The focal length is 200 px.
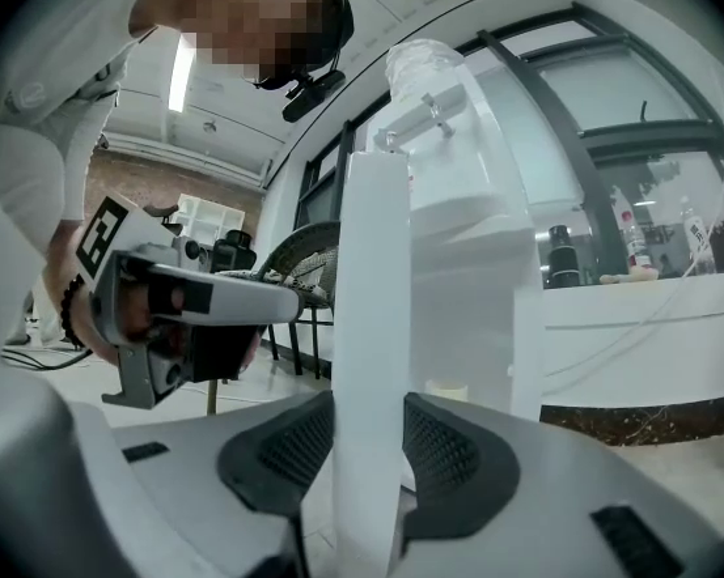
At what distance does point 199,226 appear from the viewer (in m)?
2.328

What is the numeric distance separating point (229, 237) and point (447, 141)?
2027mm

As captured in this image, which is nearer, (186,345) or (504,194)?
(186,345)

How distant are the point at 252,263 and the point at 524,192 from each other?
89.50 inches

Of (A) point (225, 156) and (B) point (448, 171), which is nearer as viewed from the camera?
(B) point (448, 171)

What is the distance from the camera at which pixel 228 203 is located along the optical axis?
2810 mm

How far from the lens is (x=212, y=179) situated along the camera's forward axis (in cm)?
263.8

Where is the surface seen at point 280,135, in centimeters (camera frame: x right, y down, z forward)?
(-118.8, -224.5, 239.8)

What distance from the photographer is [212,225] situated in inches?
96.75

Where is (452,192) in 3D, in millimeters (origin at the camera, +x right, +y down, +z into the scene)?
(148, -161, 295)

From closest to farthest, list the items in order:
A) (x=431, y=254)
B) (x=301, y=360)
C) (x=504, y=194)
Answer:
(x=504, y=194) < (x=431, y=254) < (x=301, y=360)

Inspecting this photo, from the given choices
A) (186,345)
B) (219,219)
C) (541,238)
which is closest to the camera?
(186,345)

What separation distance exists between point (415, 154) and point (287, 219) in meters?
2.343

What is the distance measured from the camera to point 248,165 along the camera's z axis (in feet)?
9.572

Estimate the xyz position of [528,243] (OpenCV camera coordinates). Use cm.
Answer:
(21.1, -6.1, 20.5)

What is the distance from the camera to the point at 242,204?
2.977 m

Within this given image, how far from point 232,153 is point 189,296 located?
12.829 feet

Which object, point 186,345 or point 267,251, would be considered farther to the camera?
point 267,251

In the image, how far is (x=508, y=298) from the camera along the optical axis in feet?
0.785

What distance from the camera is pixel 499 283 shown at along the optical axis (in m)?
0.247

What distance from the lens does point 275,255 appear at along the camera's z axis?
0.510 m

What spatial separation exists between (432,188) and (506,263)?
0.612ft

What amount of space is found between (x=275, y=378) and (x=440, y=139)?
1.133 m
